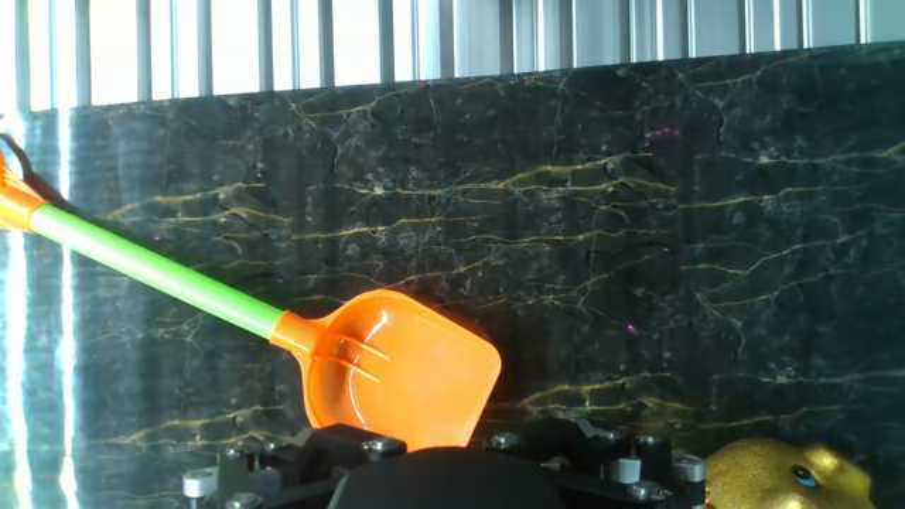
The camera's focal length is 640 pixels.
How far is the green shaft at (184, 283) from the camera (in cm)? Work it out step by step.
True size ≈ 16.8 cm
Opposite edges: (32, 214), (273, 324)
Size in pixels = √((273 - 32)² + (324 - 214)²) = 265 px
Depth = focal length · true size / size in pixels = 640 · 16.8 / 265 = 40.6 cm
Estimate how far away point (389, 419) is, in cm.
42.3
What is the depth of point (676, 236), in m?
0.43
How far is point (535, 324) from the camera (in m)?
0.43
